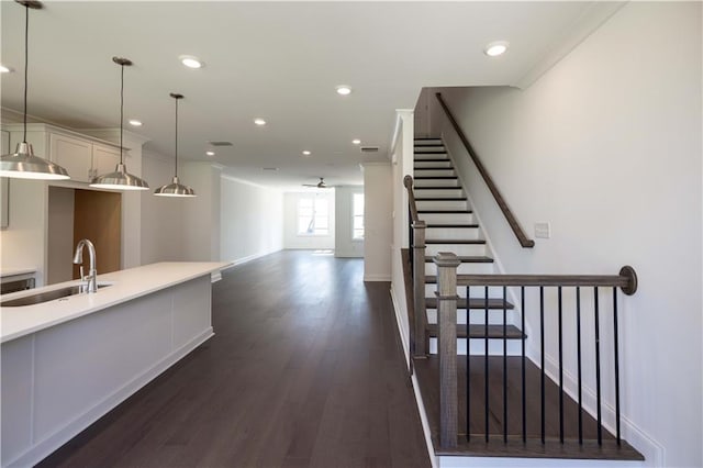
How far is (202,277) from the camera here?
384cm

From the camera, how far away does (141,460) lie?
74.3 inches

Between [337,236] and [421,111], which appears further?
[337,236]

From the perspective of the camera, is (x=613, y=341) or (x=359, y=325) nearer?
(x=613, y=341)

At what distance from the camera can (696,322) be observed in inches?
57.5

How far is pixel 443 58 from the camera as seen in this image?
2.61 metres

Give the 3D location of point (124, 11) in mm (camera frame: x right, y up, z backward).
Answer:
(-1364, 1338, -2029)

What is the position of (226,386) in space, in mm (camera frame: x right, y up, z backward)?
(-1021, -1246, -2764)

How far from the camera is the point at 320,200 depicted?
47.3 feet

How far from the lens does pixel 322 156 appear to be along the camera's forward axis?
6441 mm

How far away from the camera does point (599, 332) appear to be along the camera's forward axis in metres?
2.02

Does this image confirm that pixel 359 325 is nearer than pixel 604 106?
No

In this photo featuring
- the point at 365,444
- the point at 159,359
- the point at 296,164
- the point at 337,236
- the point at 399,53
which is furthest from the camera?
the point at 337,236

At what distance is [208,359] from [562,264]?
3.21 metres

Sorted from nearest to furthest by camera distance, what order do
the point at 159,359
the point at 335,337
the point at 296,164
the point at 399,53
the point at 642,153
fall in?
the point at 642,153
the point at 399,53
the point at 159,359
the point at 335,337
the point at 296,164

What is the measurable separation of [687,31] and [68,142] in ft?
17.1

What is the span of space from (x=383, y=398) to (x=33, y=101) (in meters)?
4.59

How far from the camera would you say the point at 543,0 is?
6.27 ft

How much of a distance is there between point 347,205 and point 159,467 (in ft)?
31.8

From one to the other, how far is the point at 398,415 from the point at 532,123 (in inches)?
101

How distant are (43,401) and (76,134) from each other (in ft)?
10.3

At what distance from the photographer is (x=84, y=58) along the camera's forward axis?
2635mm

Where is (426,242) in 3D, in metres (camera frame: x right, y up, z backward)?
(0.84, -0.09, -3.77)
